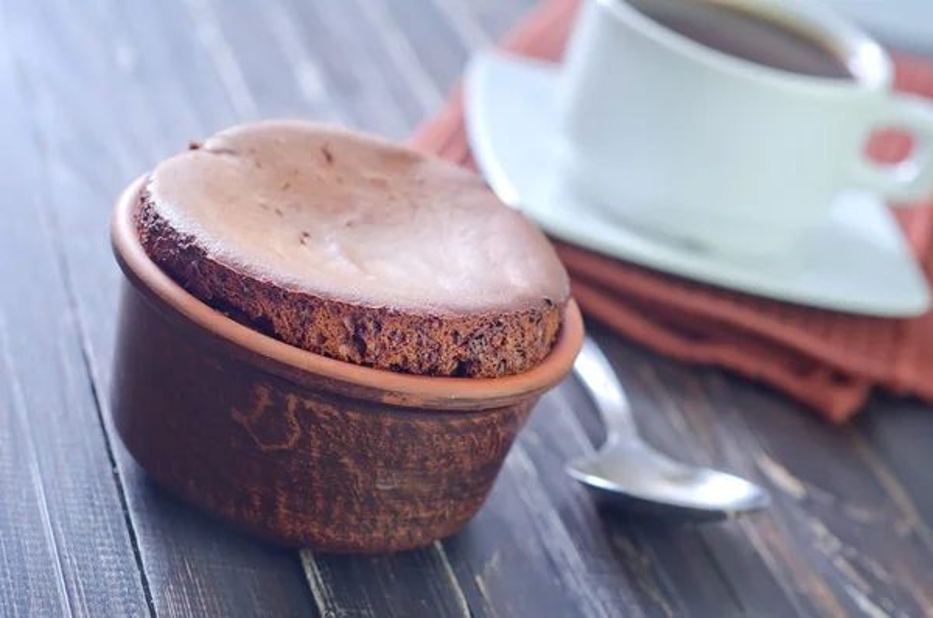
I'd like the distance from the camera to the brown ceramic ramekin at pixel [304, 422]. (in centimeters) Just the number. 32.0
How long is the white saucer at pixel [532, 186] physically, in centimeters? Just the number. 13.9
Camera distance of the white saucer at pixel [532, 186], in centimeters? Just the number. 47.6
What does the cracked souffle crust at pixel [355, 249] measure lengthwise, in centimeters? Just the number. 8.4
What depth does the camera see the cracked souffle crust at pixel [355, 249] at, in centimeters? Just the number. 34.3
